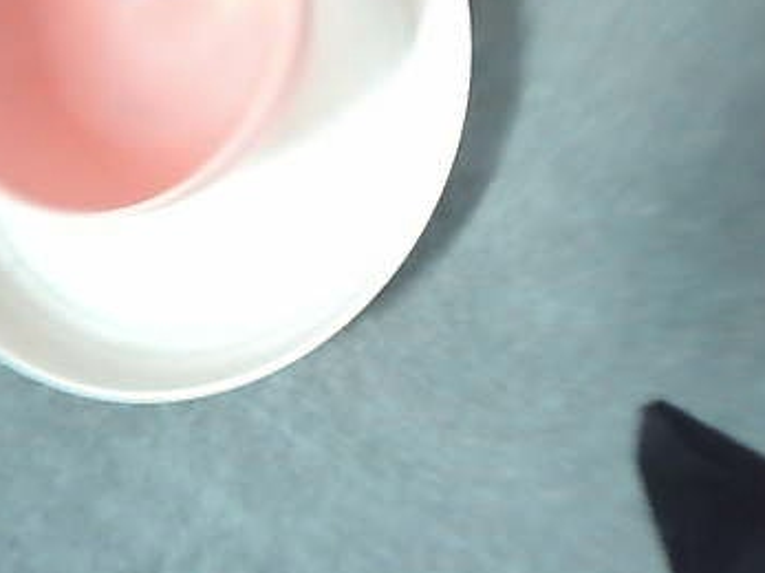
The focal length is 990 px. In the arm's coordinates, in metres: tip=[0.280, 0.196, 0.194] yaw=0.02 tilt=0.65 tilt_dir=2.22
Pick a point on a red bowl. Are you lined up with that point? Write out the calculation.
Red bowl: at (106, 1)
Spot straight below the gripper: (525, 385)
Error right in the image ~ -0.129 m
Error up in the image ~ 0.122 m
Image right, in the arm's axes = (cos(yaw), sin(yaw)) = (cos(0.02), sin(0.02)) = (1.000, 0.020)
Image up, in the arm's axes = (-sin(yaw), cos(yaw)) = (-0.020, 1.000)
Move = error right * image right + error up * image up = -0.129 * (1.000, 0.020) + 0.122 * (-0.020, 1.000) = (-0.131, 0.119) m
Target = tip + move = (0.280, 0.196) + (-0.131, 0.119) = (0.149, 0.315) m
Length of the move = sqrt((-0.131)**2 + 0.119**2) = 0.177 m
Lined up (within 0.02 m)? 0.177 >= 0.02, so no
